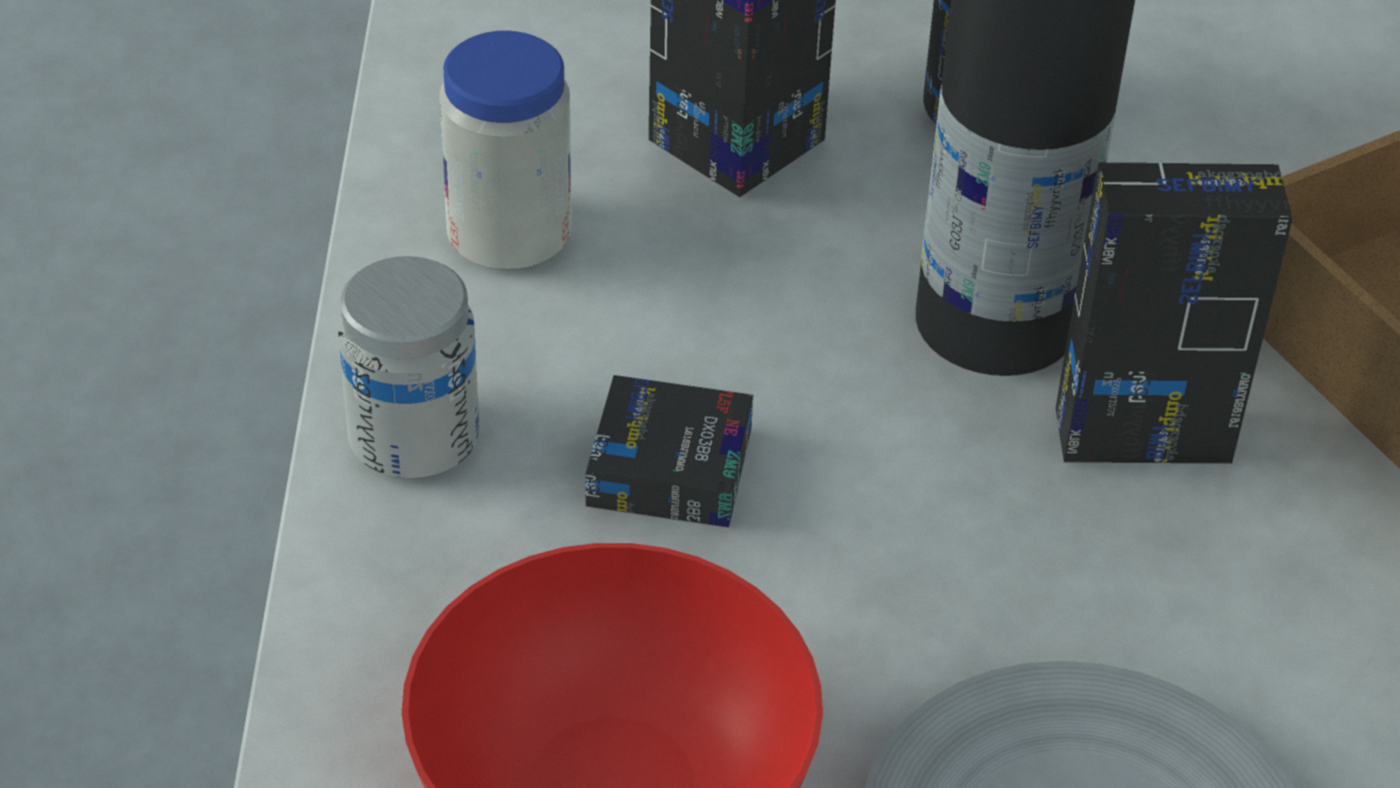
Estimate depth: the box at (1170, 310).
1. 2.65 m 2. 1.27 m 3. 0.61 m
=> 2
Compared with the jar at (408, 367), is point (925, 159) closer to the camera?
1. No 2. Yes
=> 1
What's the spatial distance between point (597, 420) and the jar at (408, 367)?
1. 1.01 m 2. 0.13 m 3. 0.26 m 4. 0.51 m
=> 2
Between point (925, 159) and the box at (1170, 310), what's the distance?
1. 0.15 m 2. 0.28 m
=> 2
distance from camera to point (879, 740)?
1. 1.22 m 2. 2.19 m
=> 1
What's the depth of point (699, 372) in this frame?
1. 0.65 m 2. 1.39 m
=> 2
Tell me the distance from the viewpoint to point (708, 717).
1. 1.21 m 2. 1.71 m
=> 1
